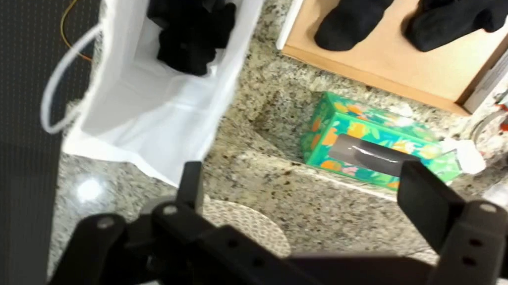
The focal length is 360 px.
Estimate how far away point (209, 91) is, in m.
0.603
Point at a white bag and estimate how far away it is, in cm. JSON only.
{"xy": [150, 109], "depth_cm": 50.4}
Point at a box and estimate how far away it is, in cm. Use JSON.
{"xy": [351, 126], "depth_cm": 64.3}
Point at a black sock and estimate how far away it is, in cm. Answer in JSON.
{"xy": [445, 22], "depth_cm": 62.3}
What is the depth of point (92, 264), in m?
0.091
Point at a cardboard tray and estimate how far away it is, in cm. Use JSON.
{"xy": [434, 76], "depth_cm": 69.2}
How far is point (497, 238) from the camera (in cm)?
9.4
